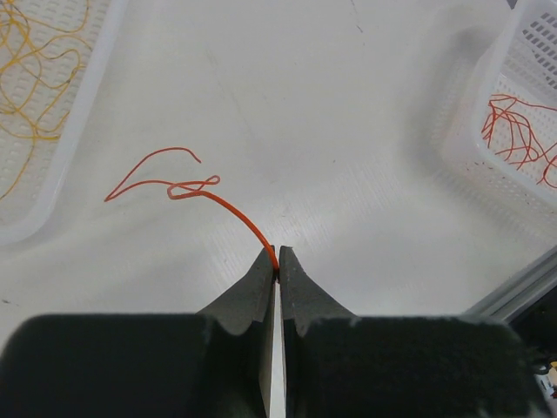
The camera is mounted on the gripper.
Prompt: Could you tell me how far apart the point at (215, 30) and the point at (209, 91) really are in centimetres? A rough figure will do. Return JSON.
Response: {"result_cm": 8}

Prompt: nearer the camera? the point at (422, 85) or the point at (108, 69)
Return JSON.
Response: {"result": "point at (108, 69)"}

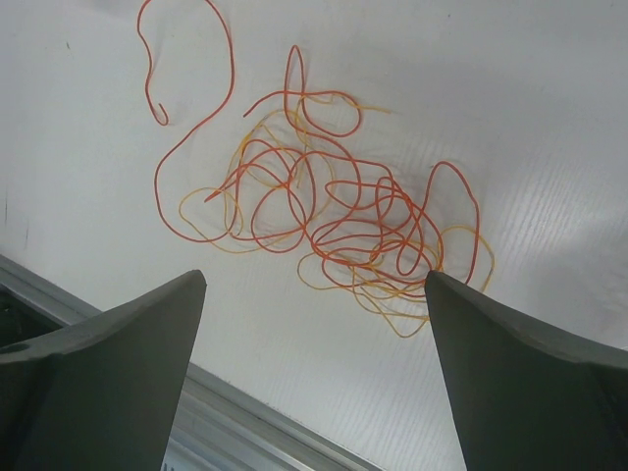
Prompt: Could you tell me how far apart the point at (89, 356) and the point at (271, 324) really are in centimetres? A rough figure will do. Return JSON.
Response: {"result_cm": 28}

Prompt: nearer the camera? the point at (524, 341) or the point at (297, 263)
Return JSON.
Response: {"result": "point at (524, 341)"}

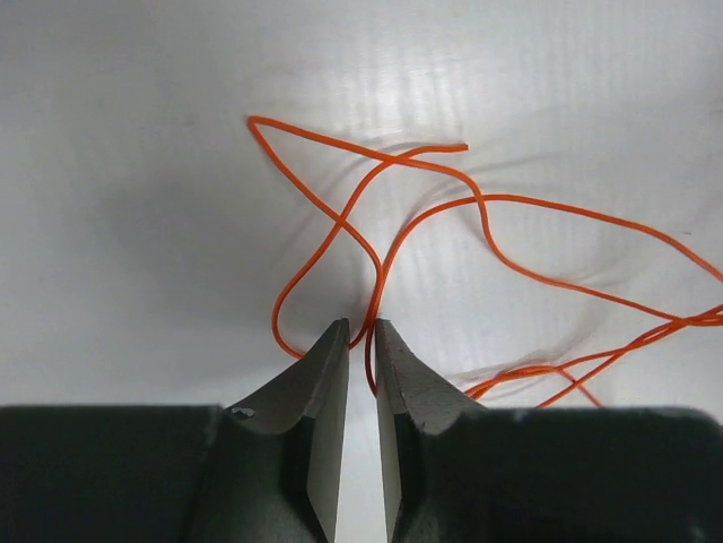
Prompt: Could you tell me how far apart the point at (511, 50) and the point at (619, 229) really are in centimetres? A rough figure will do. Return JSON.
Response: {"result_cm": 7}

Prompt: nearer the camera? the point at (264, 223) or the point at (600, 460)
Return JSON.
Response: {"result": "point at (600, 460)"}

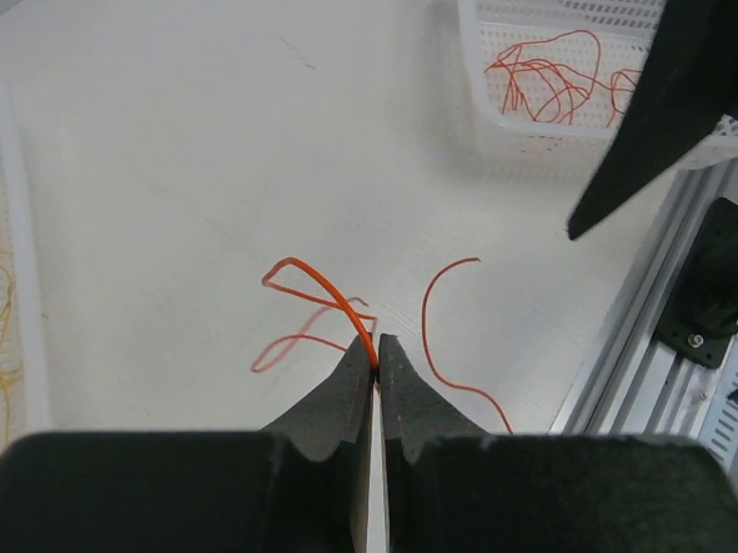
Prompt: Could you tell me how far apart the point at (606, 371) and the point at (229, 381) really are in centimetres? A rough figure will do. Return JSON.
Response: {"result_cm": 36}

